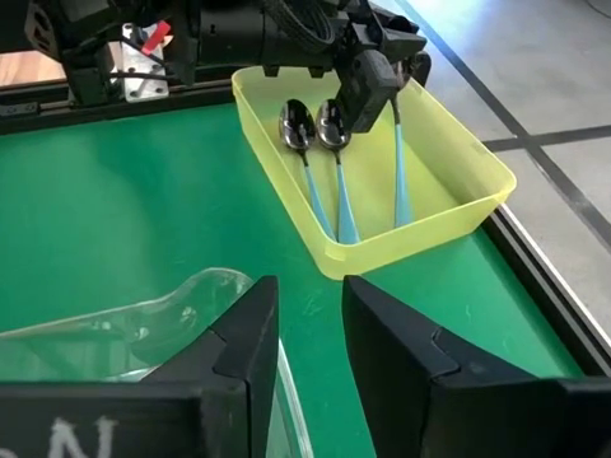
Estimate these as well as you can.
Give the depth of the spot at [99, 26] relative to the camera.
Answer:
About 0.397 metres.
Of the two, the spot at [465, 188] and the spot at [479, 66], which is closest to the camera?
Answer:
The spot at [465, 188] is closer to the camera.
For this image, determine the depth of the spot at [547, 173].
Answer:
Roughly 1.689 metres from the viewpoint.
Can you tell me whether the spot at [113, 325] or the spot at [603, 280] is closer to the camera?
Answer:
That would be the spot at [113, 325].
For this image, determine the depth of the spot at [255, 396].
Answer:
I'd estimate 0.062 metres.
